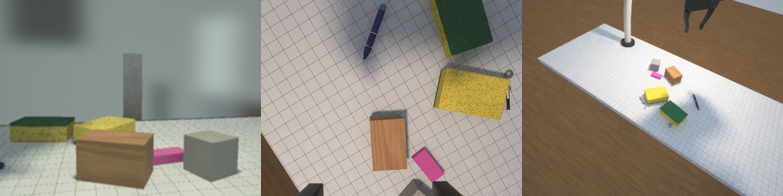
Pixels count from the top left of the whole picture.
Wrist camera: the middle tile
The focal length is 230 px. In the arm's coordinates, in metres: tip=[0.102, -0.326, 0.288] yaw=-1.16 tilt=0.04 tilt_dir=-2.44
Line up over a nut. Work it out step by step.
Nut: pixel (510, 75)
Going straight down, the gripper lands at: (374, 127)
Offset right in the image: about 0.242 m
Offset up in the image: about 0.079 m
Image right, in the arm's axes = (cos(yaw), sin(yaw)) = (cos(-1.16), sin(-1.16)) = (0.399, -0.917)
Image up, in the arm's axes = (-sin(yaw), cos(yaw)) = (0.917, 0.399)
Move = offset right * image right + offset up * image up = 0.242 * (0.399, -0.917) + 0.079 * (0.917, 0.399) = (0.169, -0.190) m
Target = tip + move = (0.102, -0.326) + (0.169, -0.190) = (0.271, -0.516) m
Length of the move = sqrt(0.169^2 + (-0.190)^2) = 0.254 m
Lined up before the move (within 0.02 m)? 0.254 >= 0.02, so no
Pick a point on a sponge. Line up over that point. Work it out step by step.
Sponge: pixel (471, 93)
Going straight down, the gripper lands at: (374, 127)
Offset right in the image: about 0.160 m
Offset up in the image: about 0.049 m
Image right, in the arm's axes = (cos(yaw), sin(yaw)) = (cos(-1.16), sin(-1.16)) = (0.399, -0.917)
Image up, in the arm's axes = (-sin(yaw), cos(yaw)) = (0.917, 0.399)
Move = offset right * image right + offset up * image up = 0.160 * (0.399, -0.917) + 0.049 * (0.917, 0.399) = (0.109, -0.127) m
Target = tip + move = (0.102, -0.326) + (0.109, -0.127) = (0.211, -0.453) m
Length of the move = sqrt(0.109^2 + (-0.127)^2) = 0.167 m
Lined up before the move (within 0.02 m)? 0.167 >= 0.02, so no
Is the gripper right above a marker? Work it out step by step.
Marker: pixel (374, 30)
Going straight down, the gripper lands at: (374, 127)
Offset right in the image: about 0.003 m
Offset up in the image: about 0.157 m
Image right, in the arm's axes = (cos(yaw), sin(yaw)) = (cos(-1.16), sin(-1.16)) = (0.399, -0.917)
Image up, in the arm's axes = (-sin(yaw), cos(yaw)) = (0.917, 0.399)
Move = offset right * image right + offset up * image up = 0.003 * (0.399, -0.917) + 0.157 * (0.917, 0.399) = (0.145, 0.060) m
Target = tip + move = (0.102, -0.326) + (0.145, 0.060) = (0.247, -0.266) m
Length of the move = sqrt(0.145^2 + 0.060^2) = 0.157 m
Lined up (within 0.02 m)? 0.157 >= 0.02, so no
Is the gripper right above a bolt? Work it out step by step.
Bolt: pixel (508, 99)
Going straight down, the gripper lands at: (374, 127)
Offset right in the image: about 0.237 m
Offset up in the image: about 0.038 m
Image right, in the arm's axes = (cos(yaw), sin(yaw)) = (cos(-1.16), sin(-1.16)) = (0.399, -0.917)
Image up, in the arm's axes = (-sin(yaw), cos(yaw)) = (0.917, 0.399)
Move = offset right * image right + offset up * image up = 0.237 * (0.399, -0.917) + 0.038 * (0.917, 0.399) = (0.129, -0.202) m
Target = tip + move = (0.102, -0.326) + (0.129, -0.202) = (0.231, -0.528) m
Length of the move = sqrt(0.129^2 + (-0.202)^2) = 0.240 m
Lined up (within 0.02 m)? 0.240 >= 0.02, so no
